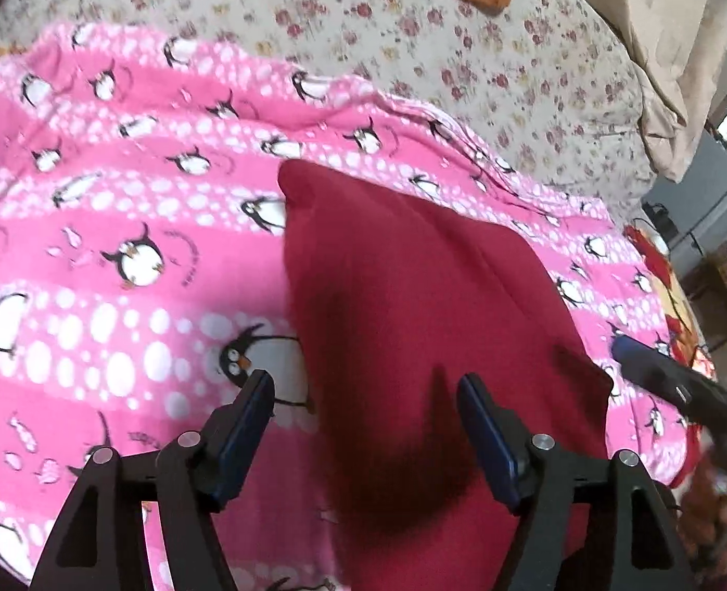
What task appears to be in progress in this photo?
A piece of red cloth appears to be being handled or folded with grippers.
nearer the camera? the point at [614, 197] or the folded red garment at [421, 355]
folded red garment at [421, 355]
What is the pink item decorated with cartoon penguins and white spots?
It is a piece of patterned fabric, such as a blanket or bedsheet.
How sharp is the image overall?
Slightly soft and blurry
